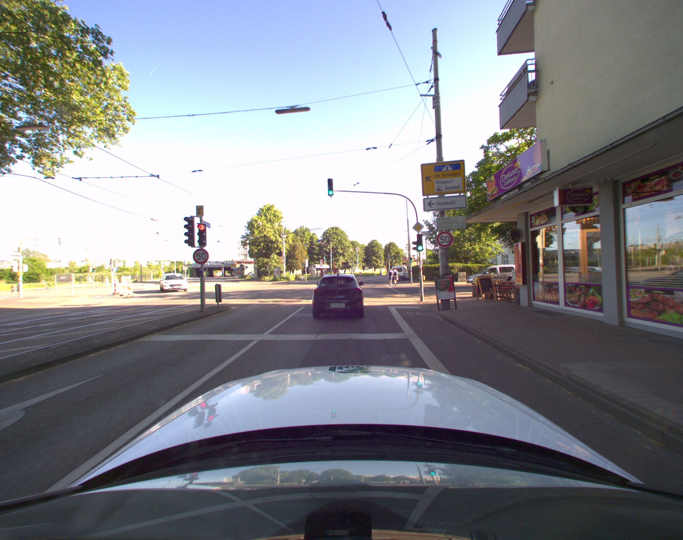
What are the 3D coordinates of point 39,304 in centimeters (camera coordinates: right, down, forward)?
(-1831, 210, 1524)

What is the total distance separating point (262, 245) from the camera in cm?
5010

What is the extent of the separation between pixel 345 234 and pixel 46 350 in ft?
238

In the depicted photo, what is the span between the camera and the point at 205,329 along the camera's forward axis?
6848 mm

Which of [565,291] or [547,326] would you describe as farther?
[565,291]

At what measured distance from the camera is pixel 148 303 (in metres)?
13.7

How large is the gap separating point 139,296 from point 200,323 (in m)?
15.6

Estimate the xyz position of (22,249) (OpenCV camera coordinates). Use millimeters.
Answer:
(-28152, -1626, 22190)

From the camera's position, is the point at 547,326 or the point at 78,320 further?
the point at 78,320

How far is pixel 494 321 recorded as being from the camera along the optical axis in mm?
6614

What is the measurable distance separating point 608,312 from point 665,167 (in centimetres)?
296

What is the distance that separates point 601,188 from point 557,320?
3.12 m

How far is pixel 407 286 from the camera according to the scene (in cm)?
2303

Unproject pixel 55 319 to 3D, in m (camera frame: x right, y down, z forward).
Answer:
(-10.20, 1.79, 8.98)

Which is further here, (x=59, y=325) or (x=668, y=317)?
(x=59, y=325)

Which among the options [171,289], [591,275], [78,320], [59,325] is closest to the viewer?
[591,275]

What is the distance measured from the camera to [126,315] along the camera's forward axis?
9.65 m

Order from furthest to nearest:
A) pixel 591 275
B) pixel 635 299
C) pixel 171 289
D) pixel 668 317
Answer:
pixel 171 289, pixel 591 275, pixel 635 299, pixel 668 317

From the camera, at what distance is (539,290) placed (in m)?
8.17

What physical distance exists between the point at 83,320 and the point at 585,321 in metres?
14.7

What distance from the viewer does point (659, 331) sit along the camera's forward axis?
15.7 ft

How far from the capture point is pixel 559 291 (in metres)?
7.26

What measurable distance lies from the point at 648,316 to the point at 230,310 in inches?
466
